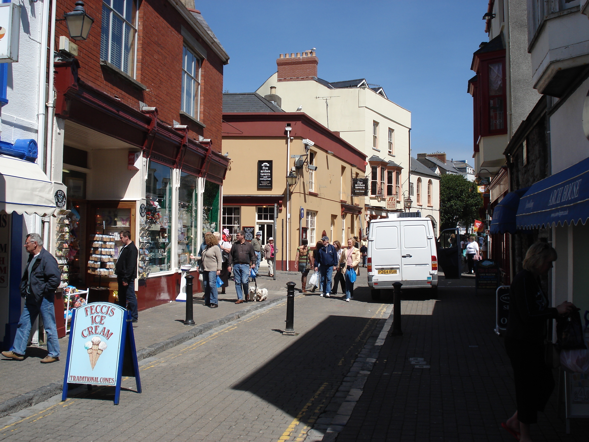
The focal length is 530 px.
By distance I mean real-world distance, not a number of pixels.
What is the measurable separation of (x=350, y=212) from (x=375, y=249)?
1930cm

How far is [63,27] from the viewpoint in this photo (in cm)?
877

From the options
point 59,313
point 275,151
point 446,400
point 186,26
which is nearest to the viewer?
point 446,400

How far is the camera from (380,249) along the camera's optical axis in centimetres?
1468

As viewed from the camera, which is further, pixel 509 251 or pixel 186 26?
pixel 509 251

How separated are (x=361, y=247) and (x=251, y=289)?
16601 mm

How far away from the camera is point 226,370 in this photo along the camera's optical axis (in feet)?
23.9

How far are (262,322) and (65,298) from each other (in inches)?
157

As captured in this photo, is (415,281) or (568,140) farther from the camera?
(415,281)

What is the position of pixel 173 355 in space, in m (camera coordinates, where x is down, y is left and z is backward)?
(2.06, 1.87, -8.14)

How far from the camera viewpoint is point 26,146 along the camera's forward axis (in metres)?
7.77

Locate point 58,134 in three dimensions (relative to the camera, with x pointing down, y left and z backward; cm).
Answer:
(-140, 382, -856)

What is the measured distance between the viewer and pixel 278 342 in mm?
9180

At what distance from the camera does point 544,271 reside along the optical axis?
14.9 ft

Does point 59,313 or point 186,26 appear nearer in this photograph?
point 59,313

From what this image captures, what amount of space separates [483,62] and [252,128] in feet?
41.3

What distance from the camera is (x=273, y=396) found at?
611 cm

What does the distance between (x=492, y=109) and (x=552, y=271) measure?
8.05 metres

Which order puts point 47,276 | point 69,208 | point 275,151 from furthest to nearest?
1. point 275,151
2. point 69,208
3. point 47,276

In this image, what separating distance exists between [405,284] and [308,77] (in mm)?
23356

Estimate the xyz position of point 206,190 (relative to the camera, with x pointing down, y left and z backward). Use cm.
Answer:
(-92, 267, -1614)

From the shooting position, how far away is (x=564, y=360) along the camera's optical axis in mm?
4531

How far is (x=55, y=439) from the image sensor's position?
15.4 ft
